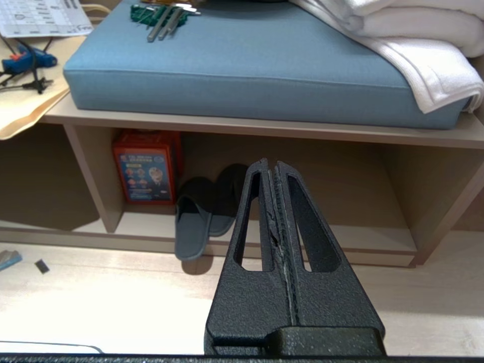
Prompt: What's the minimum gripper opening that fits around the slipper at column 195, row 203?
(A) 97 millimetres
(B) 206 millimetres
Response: (A) 97 millimetres

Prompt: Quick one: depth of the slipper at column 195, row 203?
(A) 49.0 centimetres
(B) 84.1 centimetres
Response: (B) 84.1 centimetres

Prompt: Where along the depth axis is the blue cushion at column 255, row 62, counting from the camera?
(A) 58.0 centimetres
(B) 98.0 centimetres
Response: (A) 58.0 centimetres

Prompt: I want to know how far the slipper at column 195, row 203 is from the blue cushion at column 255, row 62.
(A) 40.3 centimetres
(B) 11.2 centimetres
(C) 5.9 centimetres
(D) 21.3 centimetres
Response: (A) 40.3 centimetres

